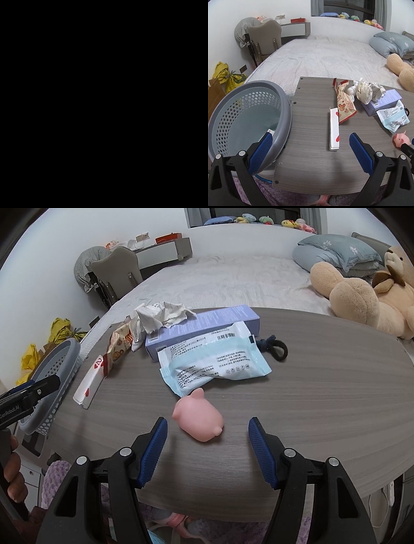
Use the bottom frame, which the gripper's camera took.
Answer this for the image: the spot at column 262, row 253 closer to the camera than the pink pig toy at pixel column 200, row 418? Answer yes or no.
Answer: No.
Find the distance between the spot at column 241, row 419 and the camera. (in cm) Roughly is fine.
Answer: Maybe 14 centimetres.
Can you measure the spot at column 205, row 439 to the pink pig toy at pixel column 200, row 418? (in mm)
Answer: Approximately 17 millimetres.
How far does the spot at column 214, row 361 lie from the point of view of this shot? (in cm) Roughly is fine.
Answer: Its depth is about 15 centimetres.
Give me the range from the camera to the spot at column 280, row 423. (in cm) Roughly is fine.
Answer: Somewhere near 13 centimetres.
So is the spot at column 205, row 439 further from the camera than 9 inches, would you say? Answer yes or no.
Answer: No.
